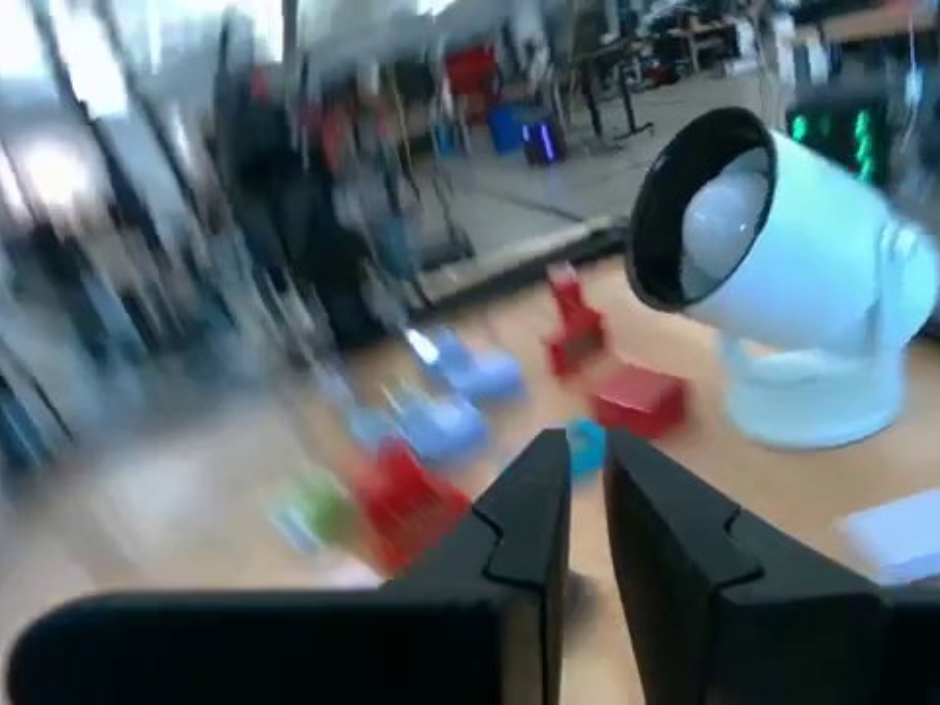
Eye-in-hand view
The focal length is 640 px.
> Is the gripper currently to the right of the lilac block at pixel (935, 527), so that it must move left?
no
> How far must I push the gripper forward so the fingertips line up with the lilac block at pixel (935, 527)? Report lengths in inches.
5.3 inches
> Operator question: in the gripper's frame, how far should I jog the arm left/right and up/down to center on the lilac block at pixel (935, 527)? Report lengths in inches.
right 6.5 inches; down 4.5 inches
